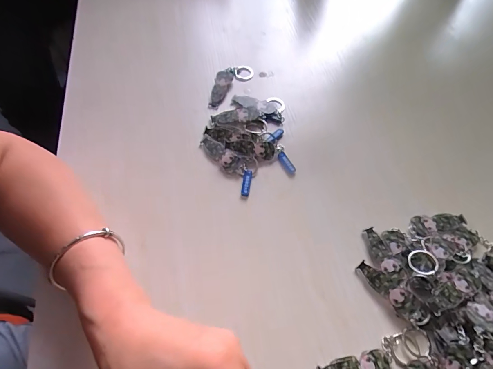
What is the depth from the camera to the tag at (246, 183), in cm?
34.3
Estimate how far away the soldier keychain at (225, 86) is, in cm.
41.8
